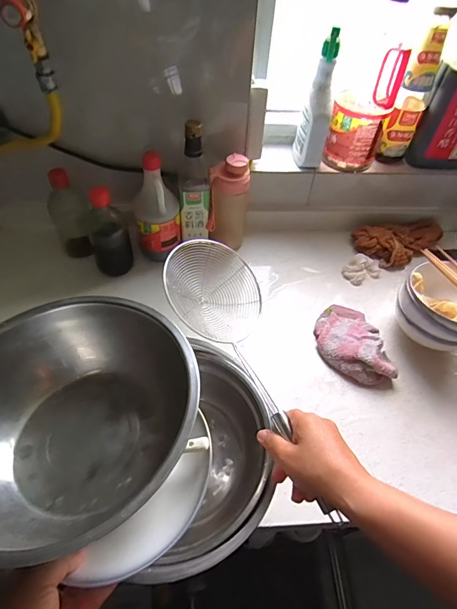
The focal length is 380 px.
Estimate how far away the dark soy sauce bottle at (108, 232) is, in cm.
70.7
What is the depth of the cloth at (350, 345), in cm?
66.8
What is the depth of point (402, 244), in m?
0.816
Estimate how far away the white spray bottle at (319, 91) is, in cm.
70.4
